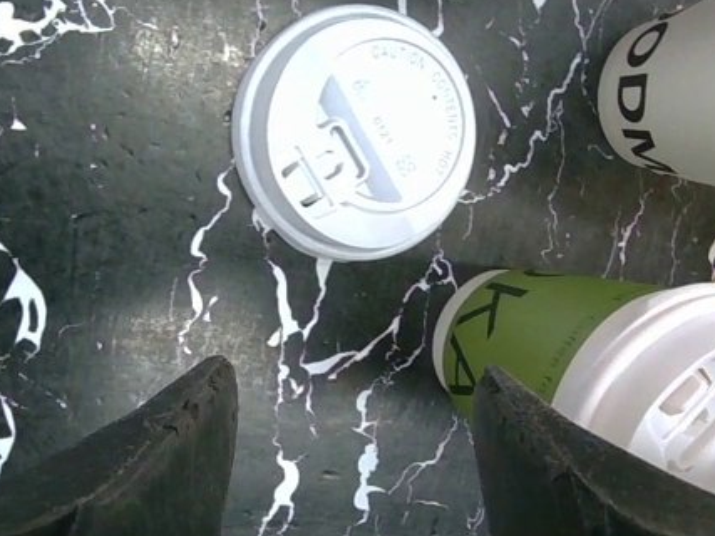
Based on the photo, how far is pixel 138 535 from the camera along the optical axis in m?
0.085

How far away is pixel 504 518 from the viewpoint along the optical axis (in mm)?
112

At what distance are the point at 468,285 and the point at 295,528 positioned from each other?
118 mm

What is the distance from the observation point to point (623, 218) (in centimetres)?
31.3

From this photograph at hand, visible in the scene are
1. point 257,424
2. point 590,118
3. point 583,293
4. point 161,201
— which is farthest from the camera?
point 590,118

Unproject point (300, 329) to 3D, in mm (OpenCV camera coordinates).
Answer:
(-21, 23, 271)

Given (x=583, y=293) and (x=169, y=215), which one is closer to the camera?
(x=583, y=293)

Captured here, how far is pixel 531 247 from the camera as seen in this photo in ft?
0.985

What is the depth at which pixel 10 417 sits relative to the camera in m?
0.242

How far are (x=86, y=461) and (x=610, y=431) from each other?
0.130m

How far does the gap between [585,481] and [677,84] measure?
0.206m

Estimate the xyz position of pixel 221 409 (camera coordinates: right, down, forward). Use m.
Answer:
(-0.025, 0.026, 0.134)

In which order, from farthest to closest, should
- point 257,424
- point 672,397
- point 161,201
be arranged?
point 257,424, point 161,201, point 672,397

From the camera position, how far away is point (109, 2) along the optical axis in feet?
0.756

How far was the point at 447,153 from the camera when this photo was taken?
26.2cm

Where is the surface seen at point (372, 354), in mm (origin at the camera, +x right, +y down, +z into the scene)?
(6, 34, 283)

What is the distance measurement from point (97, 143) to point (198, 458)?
0.152m

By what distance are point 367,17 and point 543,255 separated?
0.399 ft

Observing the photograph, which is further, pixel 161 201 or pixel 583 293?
pixel 161 201

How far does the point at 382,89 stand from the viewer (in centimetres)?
25.0

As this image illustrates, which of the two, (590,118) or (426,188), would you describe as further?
(590,118)

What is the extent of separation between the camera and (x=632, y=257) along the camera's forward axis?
0.319 meters

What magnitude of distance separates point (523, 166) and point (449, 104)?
0.050 m
